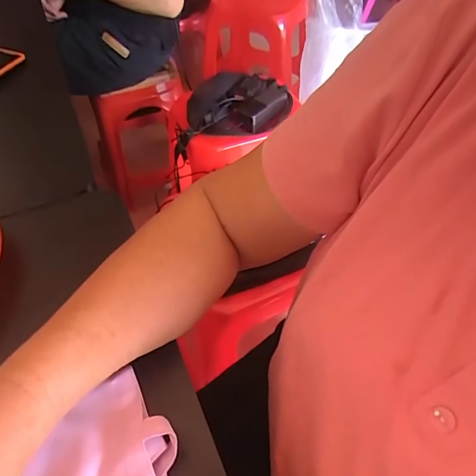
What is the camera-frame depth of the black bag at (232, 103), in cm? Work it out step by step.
Edge pixels: (187, 105), (291, 108)
Actual size parallel to the image plane ≈ 25.5 cm
Size in pixels = √((291 − 187)² + (108 − 105)²) = 104 px
Focal length ≈ 410 px
Distance from the camera = focal length × actual size ÷ size in pixels = 410 × 25.5 ÷ 104 = 100.5 cm
